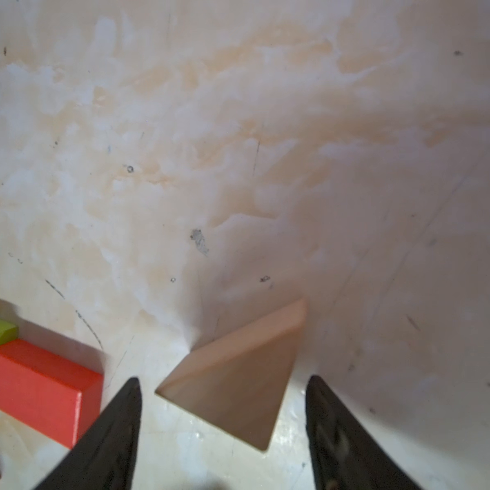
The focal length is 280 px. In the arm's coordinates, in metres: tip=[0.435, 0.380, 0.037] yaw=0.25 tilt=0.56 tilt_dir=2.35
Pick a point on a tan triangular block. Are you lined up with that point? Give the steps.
Tan triangular block: pixel (239, 382)
Where the gripper would land: (219, 398)
Gap right in the picture ≈ 0.009 m
Gap up in the picture ≈ 0.010 m
Picture right, in the arm's axes = (cos(yaw), sin(yaw)) = (cos(0.25), sin(0.25)) = (0.969, 0.247)
Picture up, in the arm's axes = (-sin(yaw), cos(yaw)) = (-0.247, 0.969)
Move = gap right · picture right + gap up · picture up = 0.009 · (0.969, 0.247) + 0.010 · (-0.247, 0.969) = (0.006, 0.012) m
New position = tip + move = (0.435, 0.380) + (0.006, 0.012) = (0.441, 0.392) m
Length of the move = √(0.006² + 0.012²) = 0.013 m
Lined up (within 0.02 m)? 0.013 < 0.02, so yes
